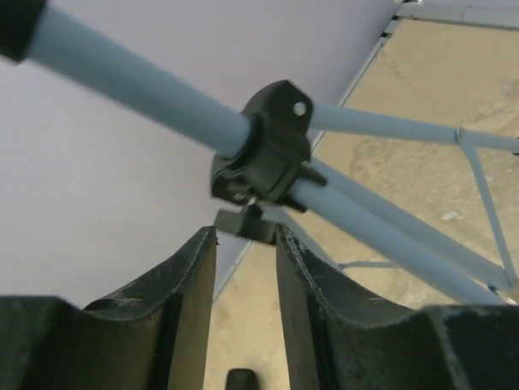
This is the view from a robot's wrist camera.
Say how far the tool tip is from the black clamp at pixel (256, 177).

3.1 cm

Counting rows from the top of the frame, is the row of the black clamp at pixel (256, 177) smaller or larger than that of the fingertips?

smaller

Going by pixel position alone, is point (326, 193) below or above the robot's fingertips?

above

